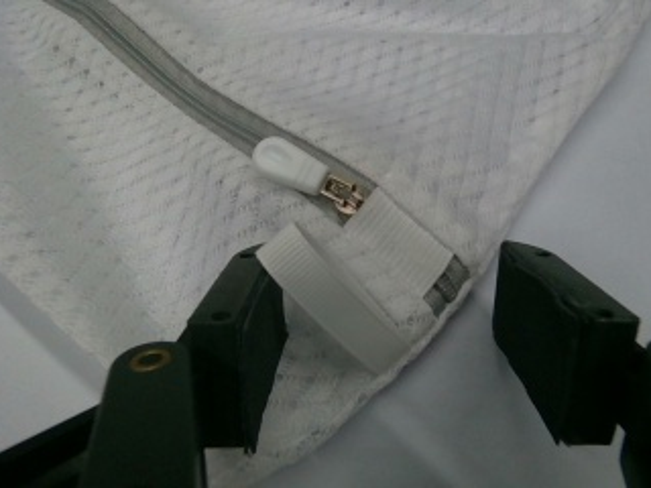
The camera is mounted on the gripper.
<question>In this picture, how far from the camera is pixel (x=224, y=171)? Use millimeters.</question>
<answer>Depth: 129 mm.</answer>
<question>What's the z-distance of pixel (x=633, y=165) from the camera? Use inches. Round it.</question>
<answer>It's roughly 5 in from the lens.</answer>
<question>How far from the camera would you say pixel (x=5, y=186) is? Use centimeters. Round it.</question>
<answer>The camera is 13 cm from pixel (x=5, y=186).</answer>
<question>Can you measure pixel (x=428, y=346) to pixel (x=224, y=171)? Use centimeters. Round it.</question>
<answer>Best guess: 7 cm.</answer>
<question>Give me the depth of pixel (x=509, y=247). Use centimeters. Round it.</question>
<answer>Roughly 9 cm from the viewpoint.</answer>
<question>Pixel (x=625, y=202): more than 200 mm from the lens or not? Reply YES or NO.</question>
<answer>NO</answer>
